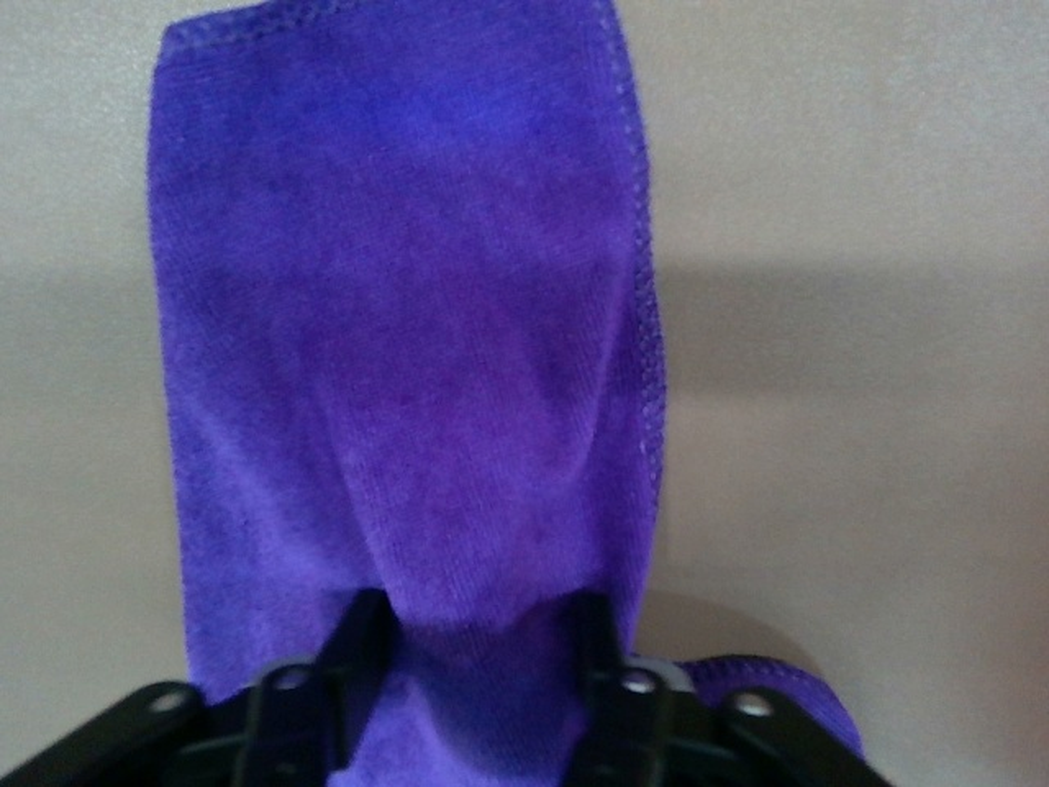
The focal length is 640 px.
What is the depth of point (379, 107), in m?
0.127
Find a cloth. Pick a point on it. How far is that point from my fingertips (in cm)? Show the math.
Where the fingertips would meet: at (486, 627), depth ≈ 16.4 cm
Cloth: at (412, 328), depth ≈ 13.3 cm
Ahead = object depth − fingertip depth = 13.3 − 16.4 = -3.1 cm
Right of the fingertips ≈ -1.4 cm
Down from the fingertips ≈ -7.4 cm
Total distance = √(ahead² + right² + down²) = √((-3.1)² + (-1.4)² + (-7.4)²) = 8.1 cm
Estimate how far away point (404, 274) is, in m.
0.132
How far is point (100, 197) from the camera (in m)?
0.137
